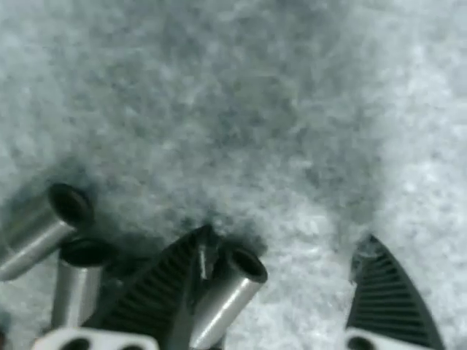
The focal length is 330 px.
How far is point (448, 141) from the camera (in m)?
0.104
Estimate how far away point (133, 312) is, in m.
0.082
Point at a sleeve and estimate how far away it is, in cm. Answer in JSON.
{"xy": [222, 294], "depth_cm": 10.7}
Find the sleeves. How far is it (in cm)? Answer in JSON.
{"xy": [36, 227], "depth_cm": 9.8}
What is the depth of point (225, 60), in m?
0.094
